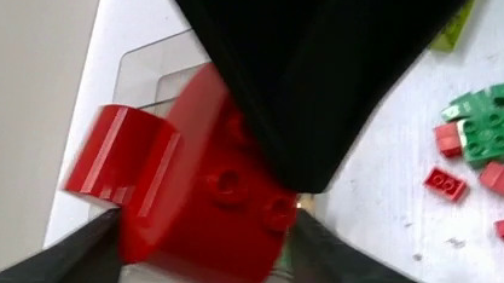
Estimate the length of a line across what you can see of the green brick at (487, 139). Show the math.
Actual span: about 3.3 cm
Opposite edges: (482, 113), (492, 159)
Apparent span = sqrt((492 - 482)^2 + (159 - 113)^2) = 47 px
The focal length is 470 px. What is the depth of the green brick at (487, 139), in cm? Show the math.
Distance from the camera = focal length * actual span / apparent span = 470 * 3.3 / 47 = 33.0 cm
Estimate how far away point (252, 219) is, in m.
0.116
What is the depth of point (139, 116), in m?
0.151
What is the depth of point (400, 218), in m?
0.352
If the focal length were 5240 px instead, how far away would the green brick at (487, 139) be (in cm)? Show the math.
Distance from the camera = focal length * actual span / apparent span = 5240 * 3.3 / 47 = 367.9 cm
